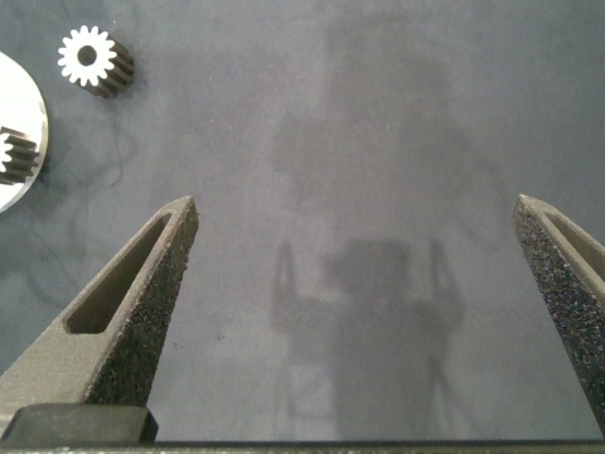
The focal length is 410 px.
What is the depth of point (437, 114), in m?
0.286
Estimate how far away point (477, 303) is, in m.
0.280
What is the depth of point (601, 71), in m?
0.277
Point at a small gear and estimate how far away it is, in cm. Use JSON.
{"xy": [97, 62], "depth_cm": 28.0}
